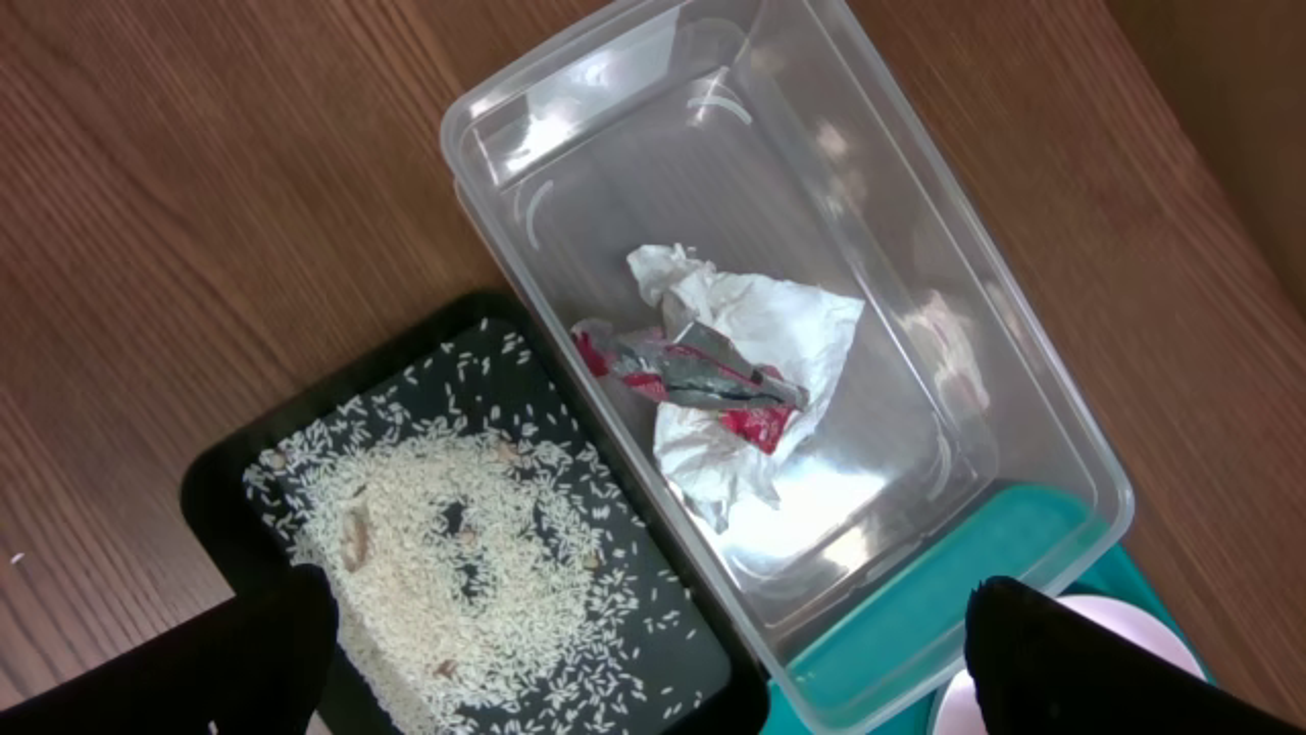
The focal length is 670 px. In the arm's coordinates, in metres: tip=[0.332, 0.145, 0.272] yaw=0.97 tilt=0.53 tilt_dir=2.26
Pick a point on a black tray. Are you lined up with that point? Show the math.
Black tray: at (225, 509)
Where the gripper would land: (573, 452)
Offset right in the image: about -0.178 m
Offset up in the image: about -0.030 m
Image right, in the arm's axes = (cos(yaw), sin(yaw)) = (cos(0.97), sin(0.97)) = (0.565, 0.825)
Image up, in the arm's axes = (-sin(yaw), cos(yaw)) = (-0.825, 0.565)
Move = offset right * image right + offset up * image up = -0.178 * (0.565, 0.825) + (-0.030) * (-0.825, 0.565) = (-0.076, -0.164) m
New position = tip + move = (0.332, 0.145) + (-0.076, -0.164) = (0.256, -0.019) m
Length of the move = sqrt((-0.076)^2 + (-0.164)^2) = 0.181 m
Lined up (within 0.02 m)? 0.181 >= 0.02, so no
